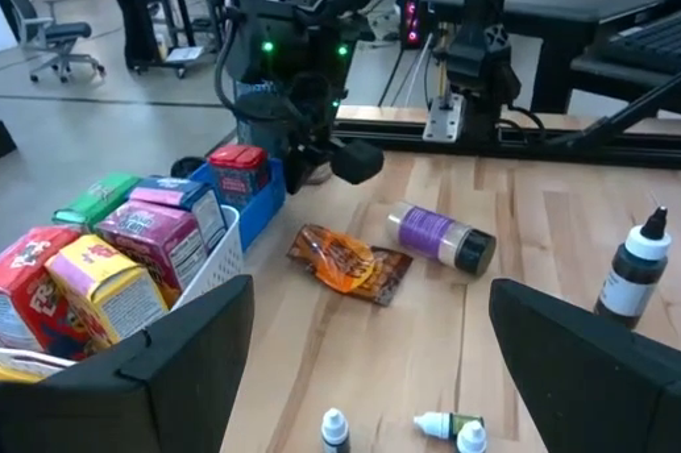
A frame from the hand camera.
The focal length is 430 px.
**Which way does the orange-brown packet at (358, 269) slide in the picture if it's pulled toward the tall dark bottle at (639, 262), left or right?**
right

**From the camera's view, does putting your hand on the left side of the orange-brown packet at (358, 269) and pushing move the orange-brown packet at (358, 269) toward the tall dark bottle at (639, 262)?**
yes

